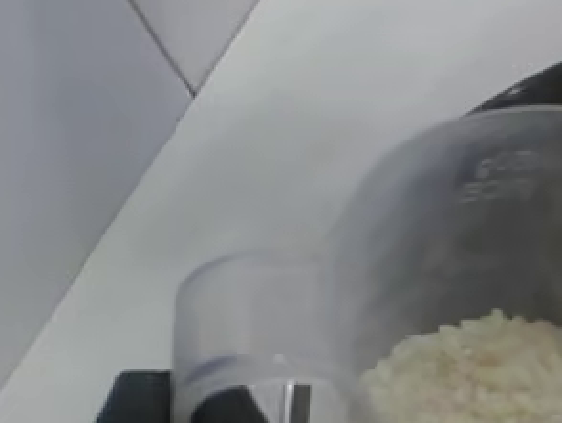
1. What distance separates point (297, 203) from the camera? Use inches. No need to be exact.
18
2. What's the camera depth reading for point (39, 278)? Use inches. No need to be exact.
18
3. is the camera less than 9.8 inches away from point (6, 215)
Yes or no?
no
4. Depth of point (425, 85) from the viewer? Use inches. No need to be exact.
18
